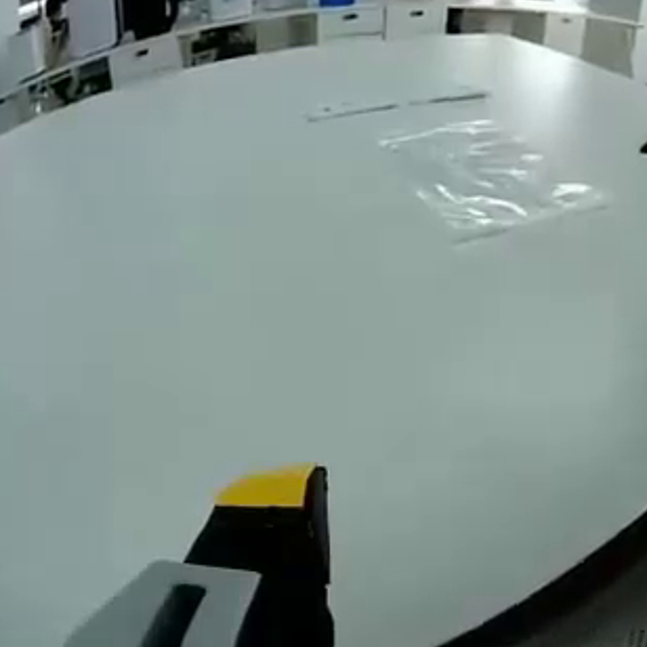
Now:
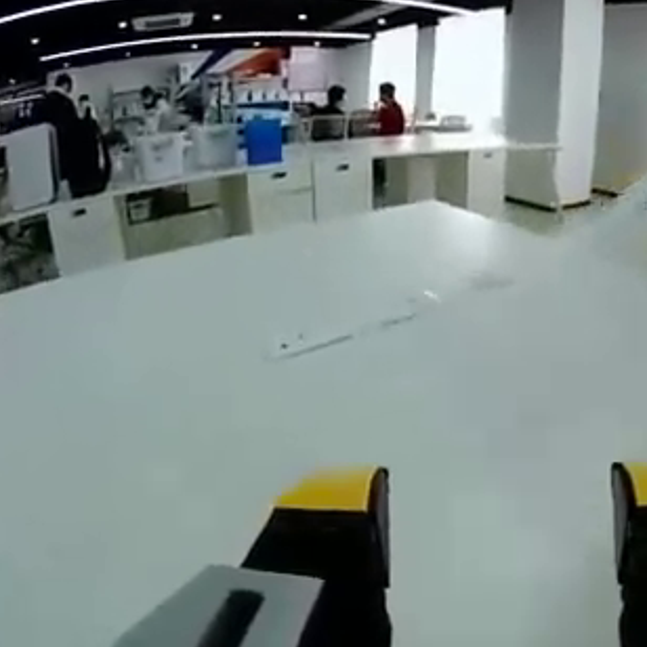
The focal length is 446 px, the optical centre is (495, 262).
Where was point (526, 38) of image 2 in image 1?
out of view
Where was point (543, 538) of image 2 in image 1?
[558, 275]
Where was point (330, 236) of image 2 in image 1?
[395, 48]
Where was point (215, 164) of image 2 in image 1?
[285, 6]
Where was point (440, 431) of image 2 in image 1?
[471, 176]
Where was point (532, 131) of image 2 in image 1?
[614, 8]
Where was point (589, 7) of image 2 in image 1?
out of view
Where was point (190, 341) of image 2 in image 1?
[238, 112]
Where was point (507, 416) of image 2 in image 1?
[543, 176]
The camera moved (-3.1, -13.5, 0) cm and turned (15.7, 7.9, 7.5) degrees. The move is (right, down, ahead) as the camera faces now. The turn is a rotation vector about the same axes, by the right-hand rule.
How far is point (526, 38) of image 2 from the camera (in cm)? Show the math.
Match in image 1: out of view, so can't triangulate
Estimated depth ≈ 426.2 cm
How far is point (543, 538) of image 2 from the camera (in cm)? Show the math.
Match in image 1: (558, 275)
Lens distortion: too large to triangulate
Estimated depth ≈ 32.0 cm
